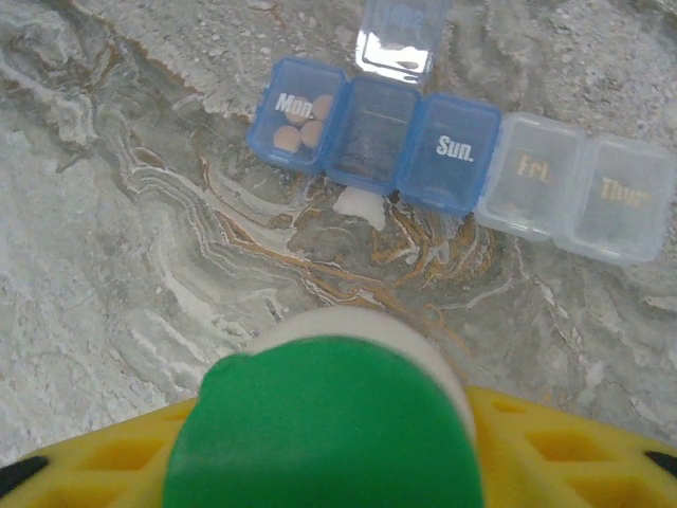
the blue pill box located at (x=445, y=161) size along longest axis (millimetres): 41
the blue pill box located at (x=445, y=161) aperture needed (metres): 0.028
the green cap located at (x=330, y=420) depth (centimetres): 6.0
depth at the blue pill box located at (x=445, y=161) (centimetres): 14.1
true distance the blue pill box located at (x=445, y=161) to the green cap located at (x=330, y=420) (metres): 0.106
